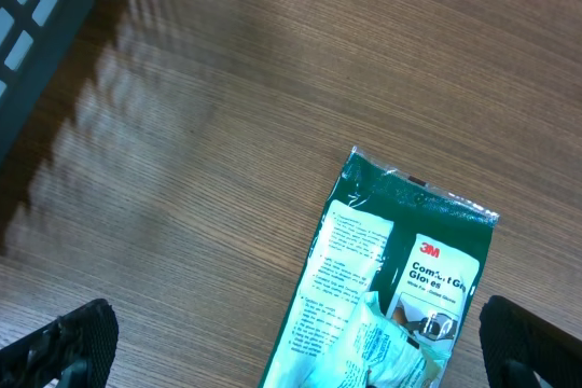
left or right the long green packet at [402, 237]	Right
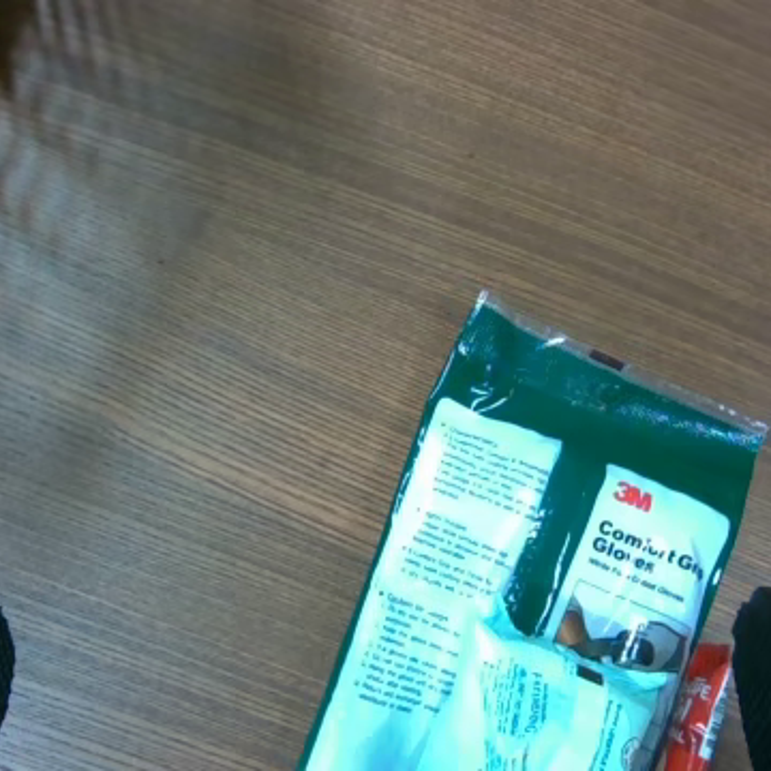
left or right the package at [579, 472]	Right
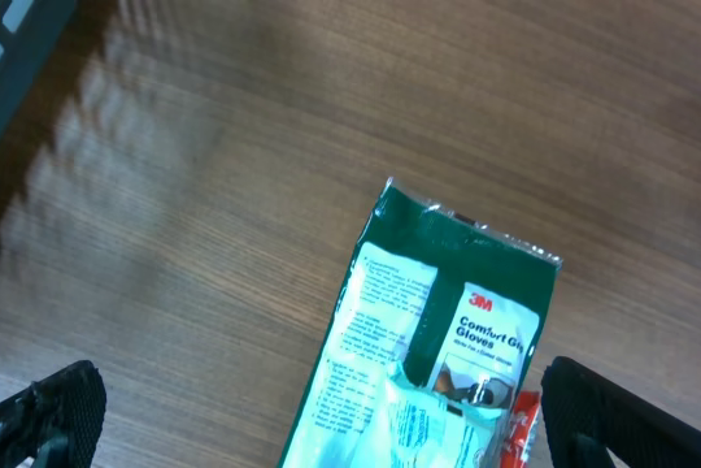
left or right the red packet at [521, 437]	Right
